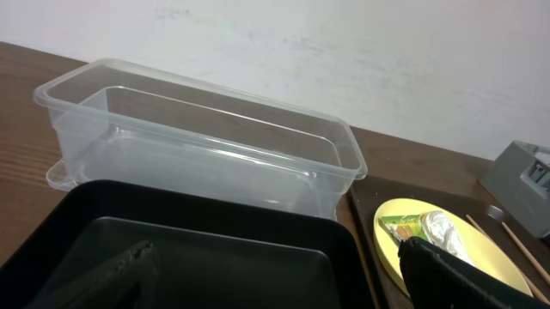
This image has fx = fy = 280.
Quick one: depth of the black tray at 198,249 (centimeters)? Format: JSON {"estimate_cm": 26.9}
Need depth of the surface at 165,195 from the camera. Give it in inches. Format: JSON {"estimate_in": 10.5}
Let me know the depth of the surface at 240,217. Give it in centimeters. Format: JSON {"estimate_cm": 28.3}
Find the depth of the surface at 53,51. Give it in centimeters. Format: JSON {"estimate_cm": 54.2}
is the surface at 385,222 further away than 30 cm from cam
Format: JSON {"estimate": true}
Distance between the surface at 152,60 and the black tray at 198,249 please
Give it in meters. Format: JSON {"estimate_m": 0.434}
